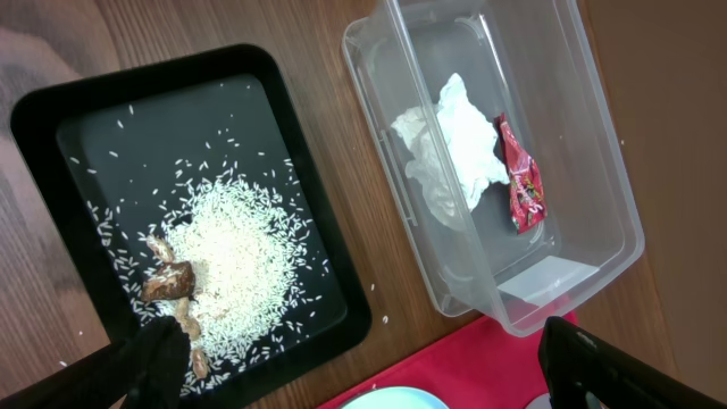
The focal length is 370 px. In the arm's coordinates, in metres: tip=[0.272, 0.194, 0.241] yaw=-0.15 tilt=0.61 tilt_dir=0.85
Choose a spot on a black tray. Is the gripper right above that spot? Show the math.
Black tray: at (64, 126)
Spot straight below the gripper: (264, 253)
Gap right in the image: about -0.154 m
Gap up in the image: about 0.102 m
Image right, in the arm's axes = (cos(yaw), sin(yaw)) = (cos(-0.15), sin(-0.15)) = (0.989, -0.149)
Image up, in the arm's axes = (-sin(yaw), cos(yaw)) = (0.149, 0.989)
Move = gap right * image right + gap up * image up = -0.154 * (0.989, -0.149) + 0.102 * (0.149, 0.989) = (-0.137, 0.124) m
Target = tip + move = (0.272, 0.194) + (-0.137, 0.124) = (0.135, 0.318) m
Distance to move = sqrt((-0.137)^2 + 0.124^2) = 0.185 m
Lined up (within 0.02 m)? 0.185 >= 0.02, so no
